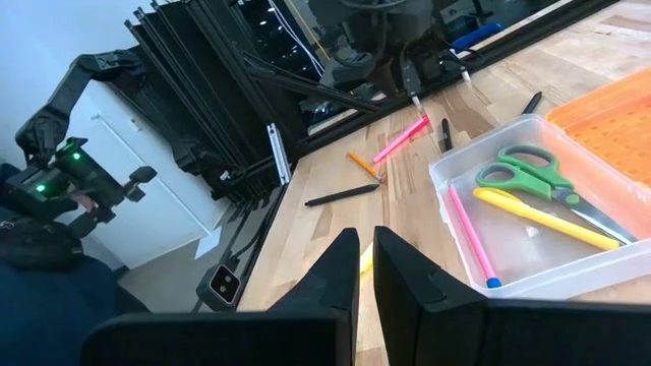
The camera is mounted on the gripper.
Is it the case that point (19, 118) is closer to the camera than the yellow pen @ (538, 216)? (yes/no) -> no
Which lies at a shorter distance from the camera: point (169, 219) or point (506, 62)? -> point (506, 62)
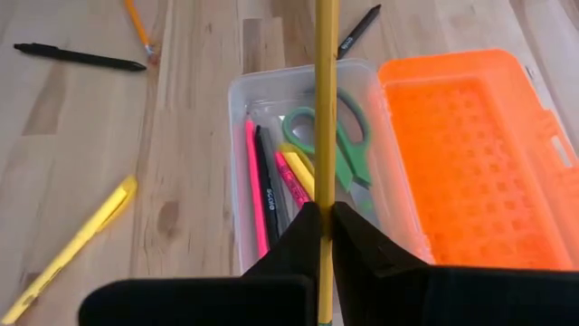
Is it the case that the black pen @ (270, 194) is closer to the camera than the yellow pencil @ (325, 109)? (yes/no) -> no
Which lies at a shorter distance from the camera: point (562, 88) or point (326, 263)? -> point (326, 263)
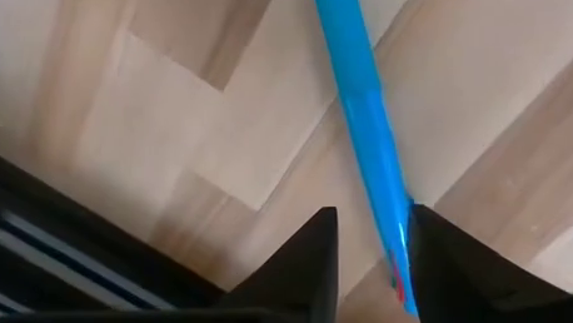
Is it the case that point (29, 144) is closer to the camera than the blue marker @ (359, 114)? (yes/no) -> no
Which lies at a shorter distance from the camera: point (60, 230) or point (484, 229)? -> point (484, 229)
